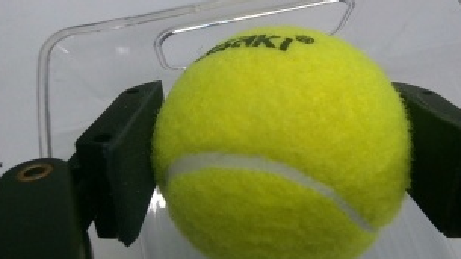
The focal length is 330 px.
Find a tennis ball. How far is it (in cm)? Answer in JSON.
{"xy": [281, 140], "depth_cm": 7.0}
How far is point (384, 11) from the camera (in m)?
0.213
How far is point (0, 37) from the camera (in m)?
0.199
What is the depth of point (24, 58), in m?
0.195
